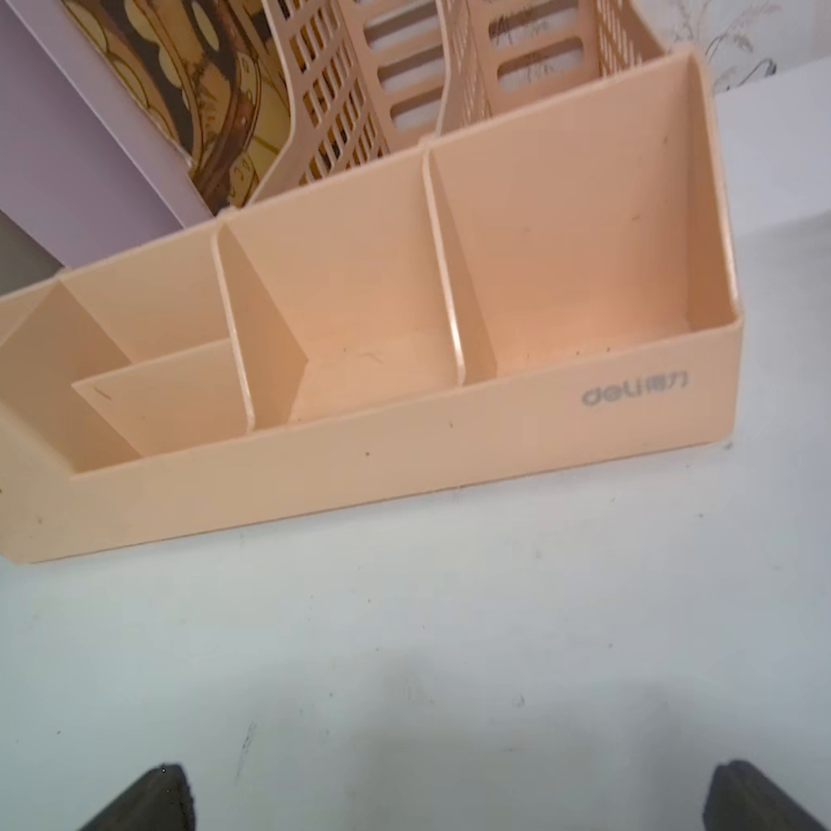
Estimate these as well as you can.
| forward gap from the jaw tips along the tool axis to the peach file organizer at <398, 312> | 16.1 centimetres |
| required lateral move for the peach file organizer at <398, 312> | Left |
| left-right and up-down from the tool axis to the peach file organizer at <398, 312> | Left: 2.1 centimetres and up: 4.5 centimetres |
